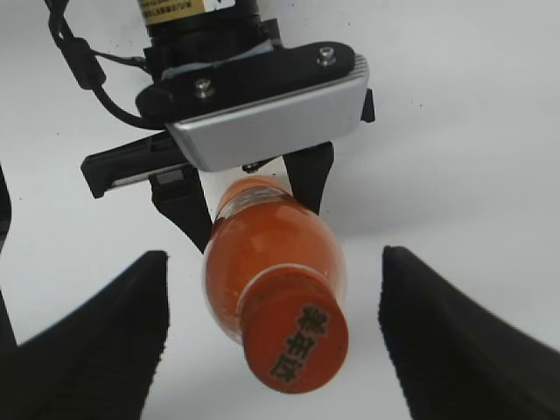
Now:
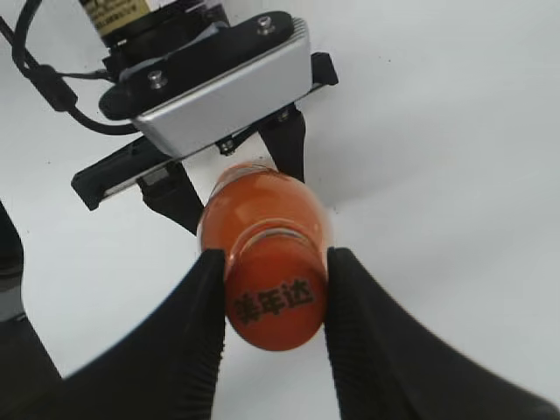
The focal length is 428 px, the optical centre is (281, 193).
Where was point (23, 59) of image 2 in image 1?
[59, 28]
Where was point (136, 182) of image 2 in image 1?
[147, 178]
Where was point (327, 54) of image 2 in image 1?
[370, 90]
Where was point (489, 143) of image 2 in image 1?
[505, 210]
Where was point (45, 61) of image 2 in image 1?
[80, 35]
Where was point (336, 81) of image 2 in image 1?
[373, 119]
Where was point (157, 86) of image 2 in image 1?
[203, 95]
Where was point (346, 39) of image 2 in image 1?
[384, 76]
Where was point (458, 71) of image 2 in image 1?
[489, 132]
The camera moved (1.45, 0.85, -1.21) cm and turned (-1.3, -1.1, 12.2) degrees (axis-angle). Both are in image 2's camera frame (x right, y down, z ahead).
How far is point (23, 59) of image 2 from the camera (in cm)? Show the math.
In image 1: (59, 28)
Lens distortion: small
Corrected for the turn = (59, 28) rotated by (1.3, 1.1, -12.2) degrees = (37, 68)
Disparity in x = 37 - 23 = 14 px
Pixels from centre = 37 - 281 = -244 px
Depth = (focal length · move right - pixels from centre · move ahead) / disparity = (428 · 1.45 - (-244) · (-1.21)) / 14 = (620.6 - 295.24) / 14 = 325.36 / 14 = 23.2 cm
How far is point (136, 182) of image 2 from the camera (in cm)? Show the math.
In image 1: (147, 178)
Lens distortion: small
Corrected for the turn = (147, 178) rotated by (1.3, 1.1, -12.2) degrees = (155, 196)
Disparity in x = 155 - 136 = 19 px
Pixels from centre = 155 - 281 = -126 px
Depth = (focal length · move right - pixels from centre · move ahead) / disparity = (428 · 1.45 - (-126) · (-1.21)) / 19 = (620.6 - 152.46) / 19 = 468.14 / 19 = 24.6 cm
